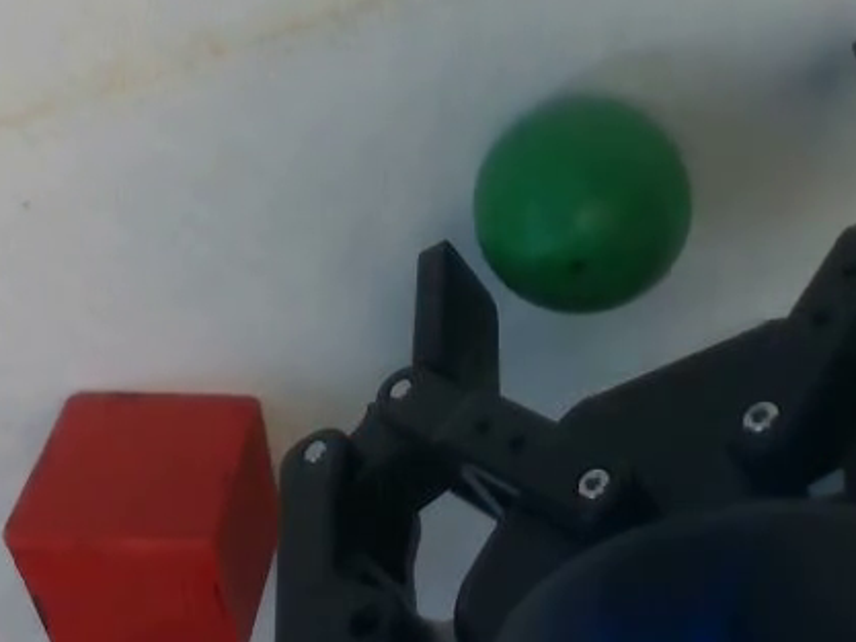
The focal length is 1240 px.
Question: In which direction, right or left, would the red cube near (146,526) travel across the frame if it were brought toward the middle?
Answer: right

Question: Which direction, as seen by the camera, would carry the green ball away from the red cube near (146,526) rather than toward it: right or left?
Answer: right

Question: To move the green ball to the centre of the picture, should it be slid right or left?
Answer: left

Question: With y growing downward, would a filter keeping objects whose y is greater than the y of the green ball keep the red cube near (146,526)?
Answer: yes

